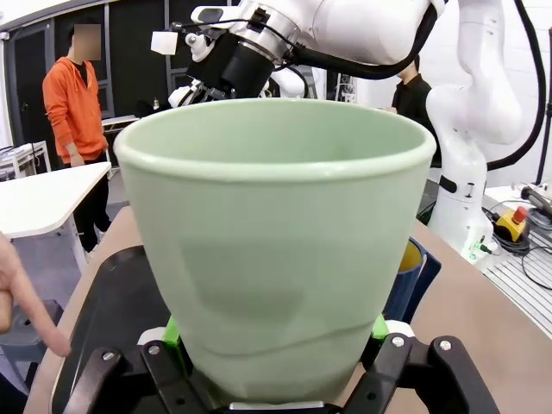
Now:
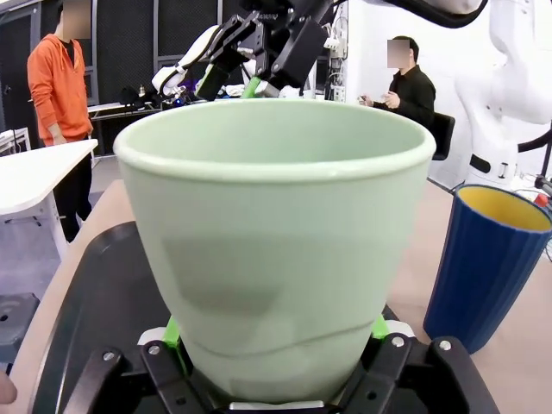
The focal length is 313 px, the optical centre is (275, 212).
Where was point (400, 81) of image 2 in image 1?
[403, 91]
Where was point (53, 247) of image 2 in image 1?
[72, 258]
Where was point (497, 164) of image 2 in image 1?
[463, 184]
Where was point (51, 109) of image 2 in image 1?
[67, 128]
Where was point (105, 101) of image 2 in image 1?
[120, 114]
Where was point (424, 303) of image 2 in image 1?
hidden
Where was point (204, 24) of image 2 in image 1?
hidden
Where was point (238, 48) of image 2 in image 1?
hidden
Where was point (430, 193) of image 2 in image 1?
hidden
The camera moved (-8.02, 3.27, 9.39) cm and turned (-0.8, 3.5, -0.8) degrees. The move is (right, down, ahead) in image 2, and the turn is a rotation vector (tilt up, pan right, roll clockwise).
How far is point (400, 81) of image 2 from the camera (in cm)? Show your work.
Match in image 1: (403, 91)
Lens distortion: too large to triangulate
Depth by eye ≈ 199.7 cm
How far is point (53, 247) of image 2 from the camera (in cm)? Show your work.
Match in image 1: (72, 258)
Lens distortion: too large to triangulate
Depth by eye ≈ 182.4 cm
